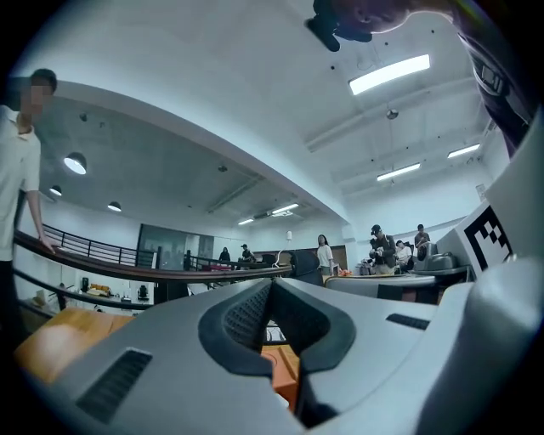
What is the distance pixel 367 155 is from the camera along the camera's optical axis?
2953 mm

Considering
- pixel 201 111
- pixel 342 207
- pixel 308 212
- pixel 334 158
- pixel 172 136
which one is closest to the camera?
pixel 201 111

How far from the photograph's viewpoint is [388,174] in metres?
2.716

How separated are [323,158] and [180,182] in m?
4.419

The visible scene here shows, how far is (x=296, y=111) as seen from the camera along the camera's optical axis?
2134mm

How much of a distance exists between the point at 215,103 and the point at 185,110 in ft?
1.442

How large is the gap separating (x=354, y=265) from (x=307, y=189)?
3668mm

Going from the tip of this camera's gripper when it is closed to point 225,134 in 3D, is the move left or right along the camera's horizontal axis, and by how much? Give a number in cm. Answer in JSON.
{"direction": "left", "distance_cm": 48.3}

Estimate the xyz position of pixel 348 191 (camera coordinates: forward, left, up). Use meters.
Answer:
(4.437, -2.916, 0.950)

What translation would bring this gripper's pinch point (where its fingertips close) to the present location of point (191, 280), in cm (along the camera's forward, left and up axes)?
(61.8, 54.5, -37.7)

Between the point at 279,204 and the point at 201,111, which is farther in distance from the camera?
the point at 279,204

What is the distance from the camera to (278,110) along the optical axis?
2166mm

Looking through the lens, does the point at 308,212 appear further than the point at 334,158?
Yes

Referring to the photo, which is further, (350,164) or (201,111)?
(350,164)

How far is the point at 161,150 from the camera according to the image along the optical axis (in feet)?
7.689

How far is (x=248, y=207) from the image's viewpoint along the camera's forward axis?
5759 millimetres

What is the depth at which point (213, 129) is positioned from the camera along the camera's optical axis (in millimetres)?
1055

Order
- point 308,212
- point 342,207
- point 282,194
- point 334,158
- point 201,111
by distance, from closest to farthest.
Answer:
point 201,111 < point 334,158 < point 342,207 < point 282,194 < point 308,212

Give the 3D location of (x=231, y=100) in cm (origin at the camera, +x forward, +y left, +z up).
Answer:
(130.4, 52.7, 151.4)

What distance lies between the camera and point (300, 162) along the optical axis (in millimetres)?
2333

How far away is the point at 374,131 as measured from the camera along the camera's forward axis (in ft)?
7.275

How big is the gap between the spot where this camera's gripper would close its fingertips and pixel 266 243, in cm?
644.1

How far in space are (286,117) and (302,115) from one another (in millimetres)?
337

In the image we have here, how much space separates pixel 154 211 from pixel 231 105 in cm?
489.8

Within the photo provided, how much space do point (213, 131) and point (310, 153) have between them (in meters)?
2.491

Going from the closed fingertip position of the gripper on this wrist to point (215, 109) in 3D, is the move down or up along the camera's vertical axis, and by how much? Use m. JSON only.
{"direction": "up", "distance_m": 1.234}

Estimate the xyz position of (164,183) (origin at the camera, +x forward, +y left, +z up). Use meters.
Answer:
(3.518, 3.605, 1.124)
